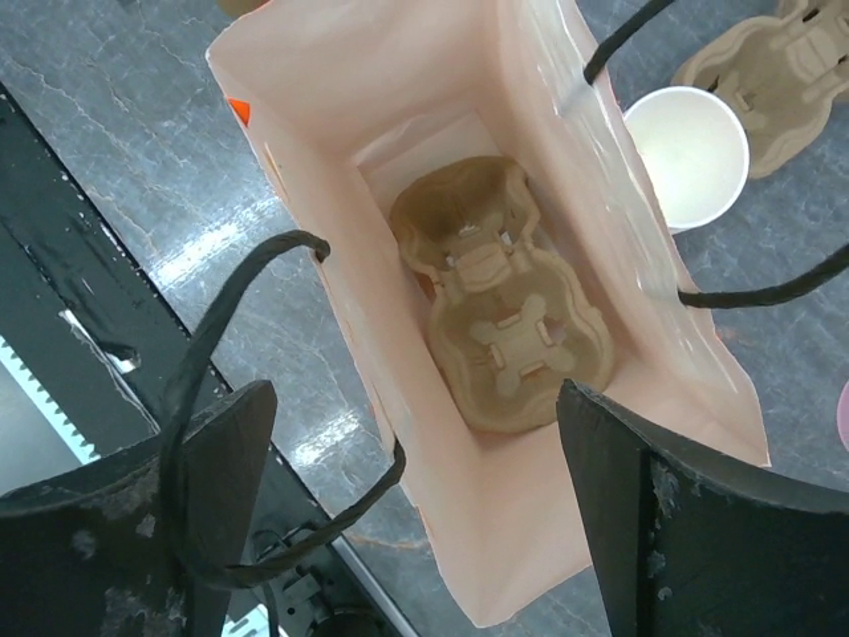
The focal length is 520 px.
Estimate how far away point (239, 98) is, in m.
0.164
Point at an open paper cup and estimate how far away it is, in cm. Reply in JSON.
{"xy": [687, 151], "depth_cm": 36.3}
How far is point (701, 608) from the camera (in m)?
0.075
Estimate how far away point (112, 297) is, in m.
0.410
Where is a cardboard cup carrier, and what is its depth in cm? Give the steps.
Location: (498, 299)
Edges: (427, 328), (565, 261)
Span in pixels = sqrt((565 - 427)^2 + (328 - 261)^2) = 153 px
True span ≈ 9.6 cm
Distance from the camera = focal length * true span / span in pixels = 520 * 9.6 / 153 = 32.6 cm
